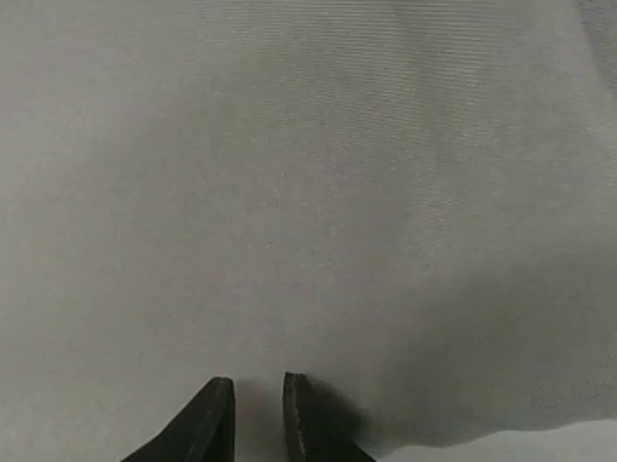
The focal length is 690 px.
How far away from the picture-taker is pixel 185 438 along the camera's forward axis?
0.103 m

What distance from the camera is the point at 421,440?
145mm

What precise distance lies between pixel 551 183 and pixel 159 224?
0.088m

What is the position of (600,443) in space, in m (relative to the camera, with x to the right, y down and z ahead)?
(0.057, 0.041, 0.132)

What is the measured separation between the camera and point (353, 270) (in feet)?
0.477

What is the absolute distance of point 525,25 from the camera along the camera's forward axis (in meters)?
0.130

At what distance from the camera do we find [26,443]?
188mm

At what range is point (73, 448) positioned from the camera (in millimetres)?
181

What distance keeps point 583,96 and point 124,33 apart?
0.103 metres

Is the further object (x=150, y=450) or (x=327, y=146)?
(x=327, y=146)

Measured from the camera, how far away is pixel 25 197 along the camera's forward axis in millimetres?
182

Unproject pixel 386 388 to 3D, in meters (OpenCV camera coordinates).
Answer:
(0.017, 0.034, 0.145)

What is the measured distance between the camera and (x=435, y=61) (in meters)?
0.138

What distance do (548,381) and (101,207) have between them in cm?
11.1

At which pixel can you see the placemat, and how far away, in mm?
(245,141), 154 mm

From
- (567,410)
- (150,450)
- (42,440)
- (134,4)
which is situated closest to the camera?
(150,450)

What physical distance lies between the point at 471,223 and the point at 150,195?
76 mm

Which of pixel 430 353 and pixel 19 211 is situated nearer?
pixel 430 353
